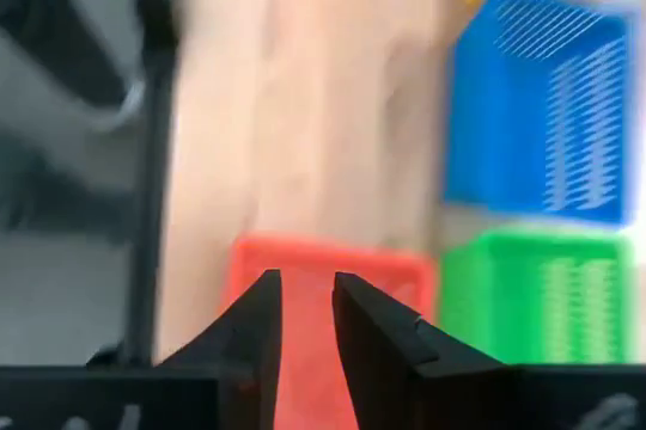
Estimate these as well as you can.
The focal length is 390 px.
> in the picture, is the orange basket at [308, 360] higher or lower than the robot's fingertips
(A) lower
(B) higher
(A) lower
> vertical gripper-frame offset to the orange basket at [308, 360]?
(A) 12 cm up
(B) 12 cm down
(B) 12 cm down
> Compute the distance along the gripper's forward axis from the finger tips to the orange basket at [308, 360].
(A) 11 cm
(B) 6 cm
(A) 11 cm
